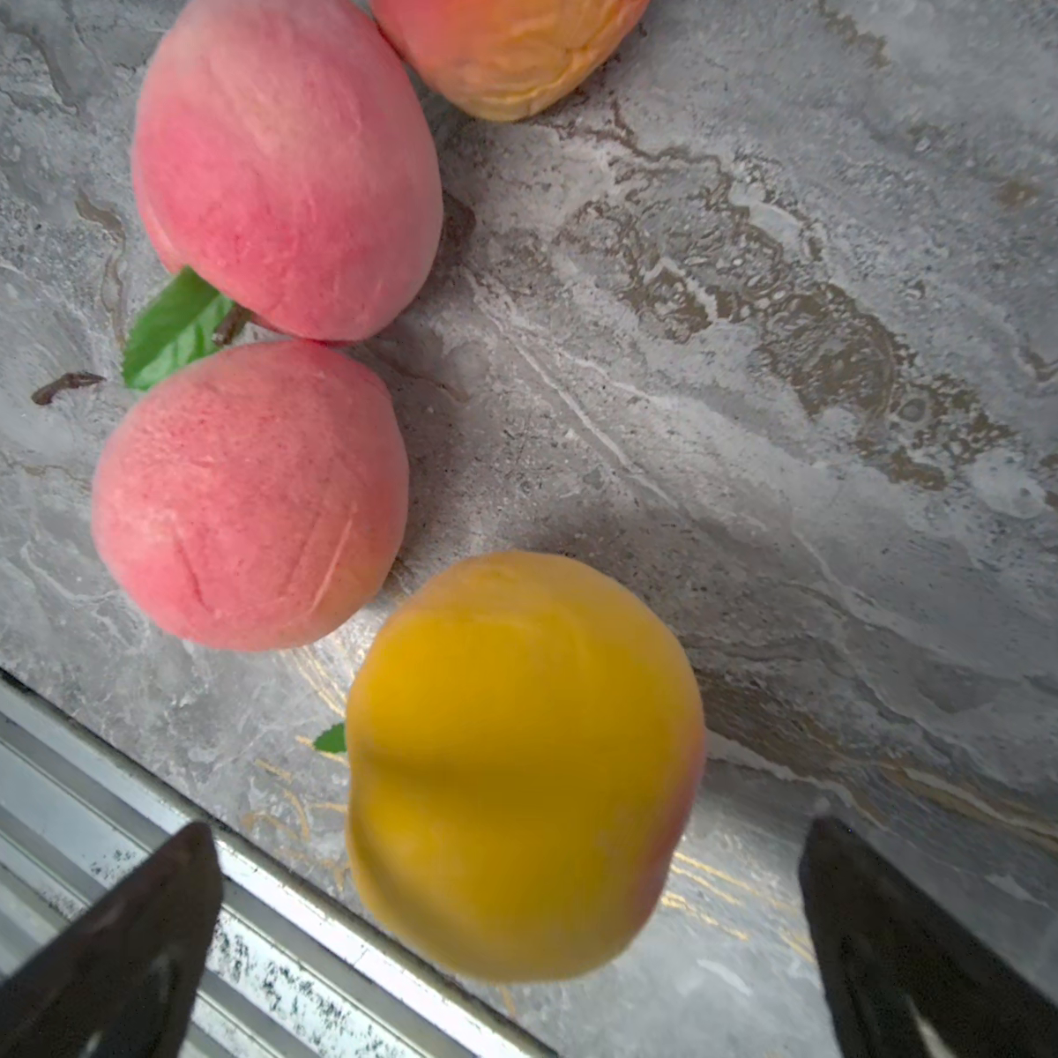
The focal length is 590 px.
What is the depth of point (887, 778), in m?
0.146
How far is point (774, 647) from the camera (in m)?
0.154
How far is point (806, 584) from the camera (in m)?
0.153
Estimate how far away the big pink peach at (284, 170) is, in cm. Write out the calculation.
Real size ~ 6.6 cm
Edges: (132, 170), (437, 170)
Size in the image = 437 - 132 = 305 px
Distance from the camera = focal length * real size / size in the image = 590 * 6.6 / 305 = 12.8 cm
